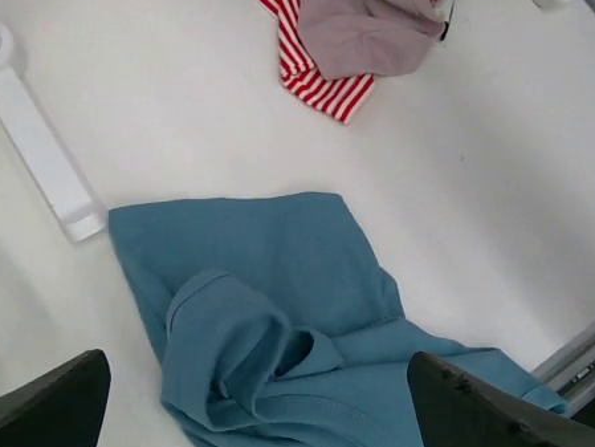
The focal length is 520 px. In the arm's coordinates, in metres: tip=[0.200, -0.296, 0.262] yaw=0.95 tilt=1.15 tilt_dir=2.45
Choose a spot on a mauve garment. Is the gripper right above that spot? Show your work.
Mauve garment: at (361, 25)
Where the gripper would land: (220, 414)
Error right in the image ~ 0.111 m
Error up in the image ~ 0.336 m
Image right, in the arm's axes = (cos(yaw), sin(yaw)) = (cos(0.95), sin(0.95)) = (0.582, 0.813)
Image up, in the arm's axes = (-sin(yaw), cos(yaw)) = (-0.813, 0.582)
Move = error right * image right + error up * image up = 0.111 * (0.582, 0.813) + 0.336 * (-0.813, 0.582) = (-0.209, 0.286) m
Target = tip + move = (0.200, -0.296) + (-0.209, 0.286) = (-0.009, -0.010) m
Length of the move = sqrt((-0.209)**2 + 0.286**2) = 0.354 m
Lined up (within 0.02 m)? 0.354 >= 0.02, so no
